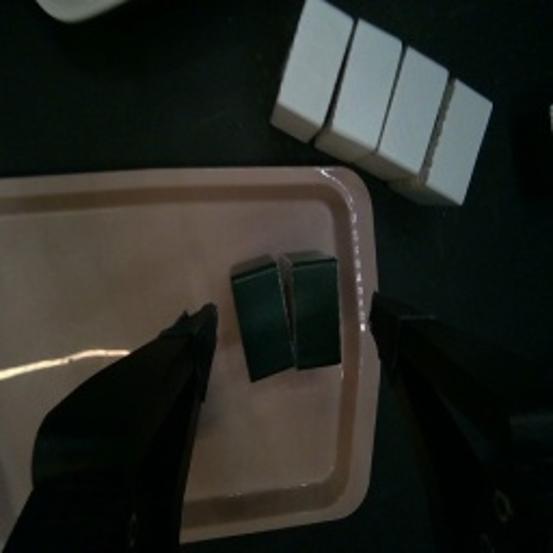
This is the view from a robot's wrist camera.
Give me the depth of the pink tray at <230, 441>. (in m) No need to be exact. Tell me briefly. The camera sees the pink tray at <230, 441> at a depth of 0.19 metres.
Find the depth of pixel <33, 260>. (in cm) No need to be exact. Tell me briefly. In camera coordinates, pixel <33, 260> has a depth of 17 centimetres.
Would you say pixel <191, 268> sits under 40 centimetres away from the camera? yes
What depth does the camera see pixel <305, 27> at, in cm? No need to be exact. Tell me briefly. Measured from the camera, pixel <305, 27> is 14 centimetres away.
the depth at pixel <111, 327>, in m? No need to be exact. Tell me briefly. Along the camera's viewing axis, pixel <111, 327> is 0.18 metres out.
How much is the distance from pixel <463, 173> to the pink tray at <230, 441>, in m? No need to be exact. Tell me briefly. From pixel <463, 173> to the pink tray at <230, 441> it is 0.16 metres.
